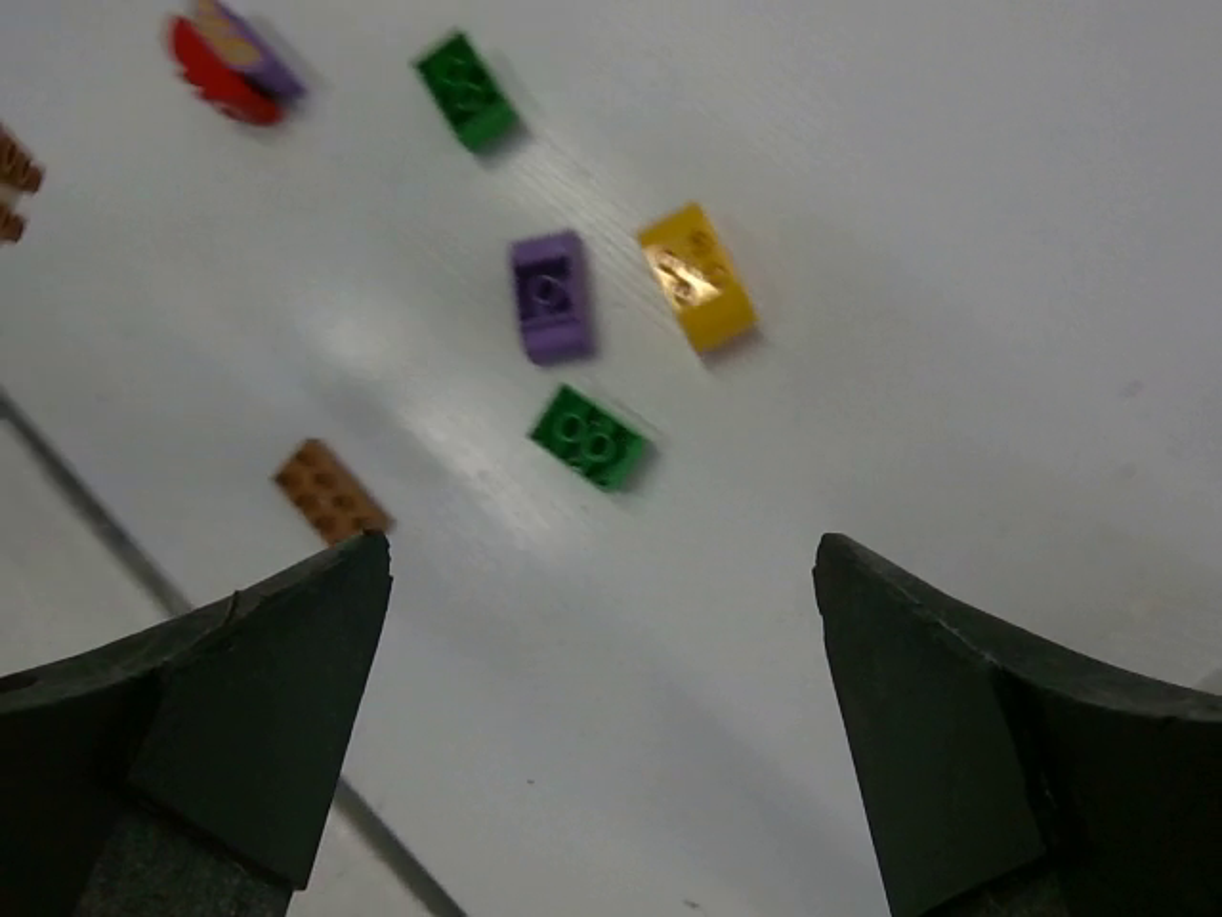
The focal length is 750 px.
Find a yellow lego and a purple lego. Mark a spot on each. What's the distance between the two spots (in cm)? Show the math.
Yellow lego: pixel (694, 268), depth ~ 32.3 cm
Purple lego: pixel (548, 262), depth ~ 35.6 cm
Offset in the image plane ~ 6.7 cm
Depth offset = 35.6 - 32.3 = 3.3 cm
Total distance = sqrt(offset in the image plane**2 + depth offset**2) = sqrt(6.7**2 + 3.3**2) = 7.5 cm
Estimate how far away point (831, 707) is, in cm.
34.1
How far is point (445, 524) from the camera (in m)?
0.383
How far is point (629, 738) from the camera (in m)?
0.360
